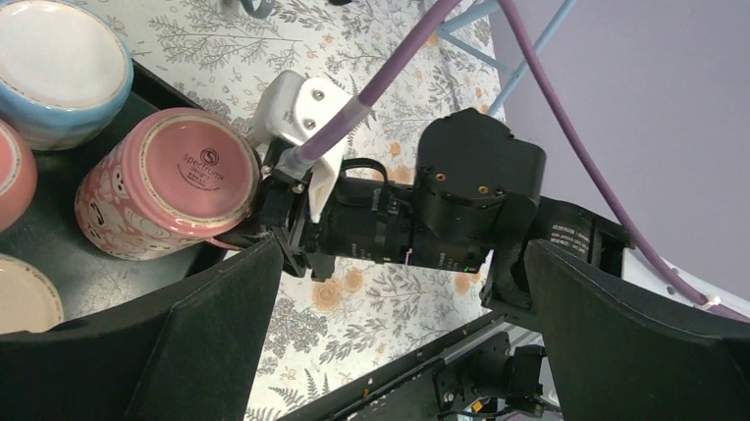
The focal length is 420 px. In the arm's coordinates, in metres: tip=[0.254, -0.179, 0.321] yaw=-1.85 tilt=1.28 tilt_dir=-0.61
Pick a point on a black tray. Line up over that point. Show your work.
Black tray: pixel (98, 281)
Going straight down, the gripper lands at: (137, 274)
Offset right in the picture: about -0.026 m
Offset up in the picture: about -0.006 m
Picture right, in the arm's axes = (cos(yaw), sin(yaw)) = (cos(-1.85), sin(-1.85)) = (-0.276, -0.961)
Picture up, in the arm's axes = (-sin(yaw), cos(yaw)) = (0.961, -0.276)
Move = offset right * picture right + offset up * picture up = -0.026 * (-0.276, -0.961) + (-0.006) * (0.961, -0.276) = (0.001, 0.027) m
Goal = tip + move = (0.254, -0.179) + (0.001, 0.027) = (0.255, -0.152) m
Length of the move = sqrt(0.001^2 + 0.027^2) = 0.027 m
Already lined up (within 0.02 m)? 0.027 >= 0.02, so no
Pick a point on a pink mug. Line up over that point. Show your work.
Pink mug: pixel (168, 190)
Going straight down, the gripper lands at: (137, 274)
Offset right in the picture: about -0.029 m, after correcting for the viewing angle (in raw pixels, the point is right of the landing spot)
Offset up in the picture: about 0.042 m
Picture right, in the arm's axes = (cos(yaw), sin(yaw)) = (cos(-1.85), sin(-1.85)) = (-0.276, -0.961)
Picture up, in the arm's axes = (-sin(yaw), cos(yaw)) = (0.961, -0.276)
Move = offset right * picture right + offset up * picture up = -0.029 * (-0.276, -0.961) + 0.042 * (0.961, -0.276) = (0.048, 0.016) m
Goal = tip + move = (0.254, -0.179) + (0.048, 0.016) = (0.302, -0.163) m
Length of the move = sqrt(0.048^2 + 0.016^2) = 0.051 m
Already lined up (within 0.02 m)? 0.051 >= 0.02, so no
